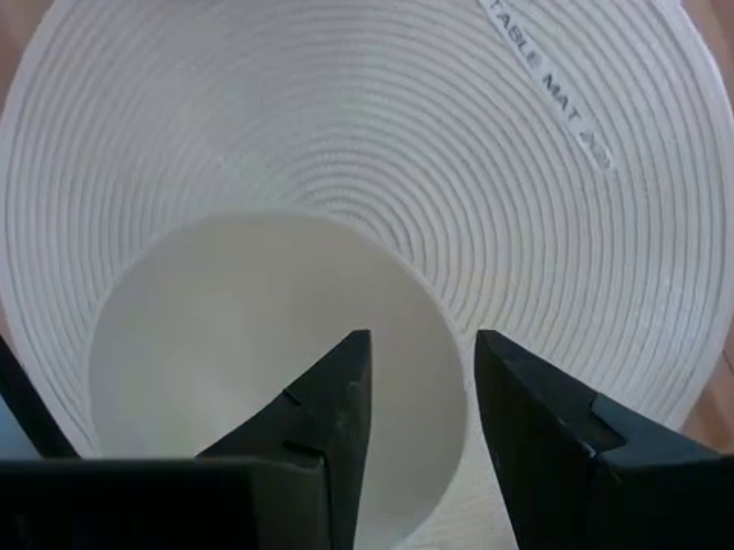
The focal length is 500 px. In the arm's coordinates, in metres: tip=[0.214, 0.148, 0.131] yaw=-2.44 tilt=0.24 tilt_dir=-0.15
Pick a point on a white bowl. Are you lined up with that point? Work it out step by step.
White bowl: at (239, 352)
Where the gripper would land: (453, 261)
Gap right in the picture ≈ -0.114 m
Gap up in the picture ≈ -0.051 m
Picture right, in the arm's axes = (cos(yaw), sin(yaw)) = (cos(-2.44), sin(-2.44)) = (-0.764, -0.645)
Picture up, in the arm's axes = (-sin(yaw), cos(yaw)) = (0.645, -0.764)
Move = gap right * picture right + gap up * picture up = -0.114 * (-0.764, -0.645) + (-0.051) * (0.645, -0.764) = (0.054, 0.112) m
Goal = tip + move = (0.214, 0.148) + (0.054, 0.112) = (0.268, 0.260) m
Distance to move = sqrt(0.054^2 + 0.112^2) = 0.124 m
Lined up (within 0.02 m)? 0.124 >= 0.02, so no
